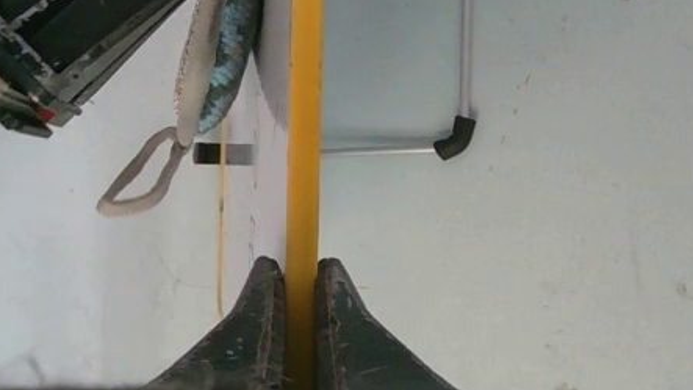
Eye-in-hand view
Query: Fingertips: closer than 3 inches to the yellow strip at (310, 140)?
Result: yes
